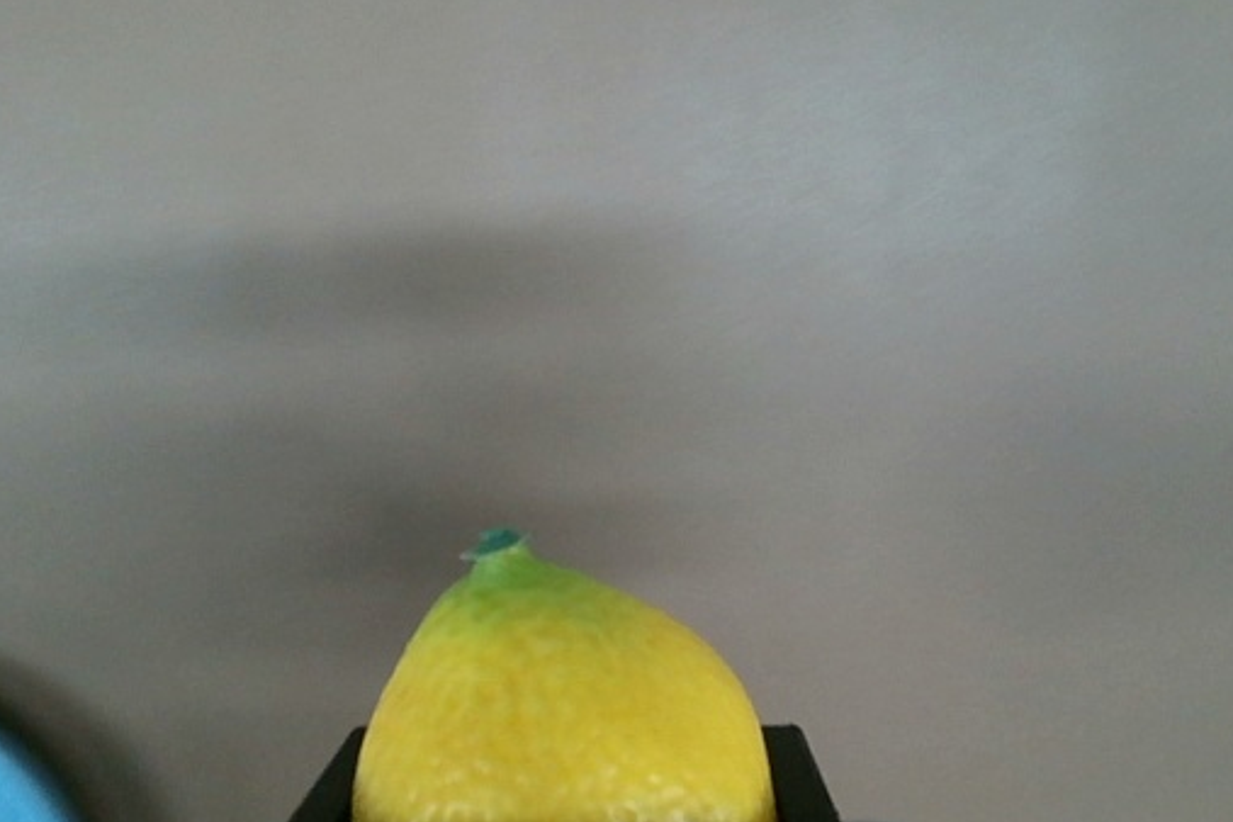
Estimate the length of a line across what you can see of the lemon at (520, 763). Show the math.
Real size ≈ 5.6 cm
Edges: (358, 763), (767, 763)
Size in the image = 767 - 358 = 409 px
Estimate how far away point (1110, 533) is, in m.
0.33
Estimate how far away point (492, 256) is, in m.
0.32
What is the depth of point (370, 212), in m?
0.31
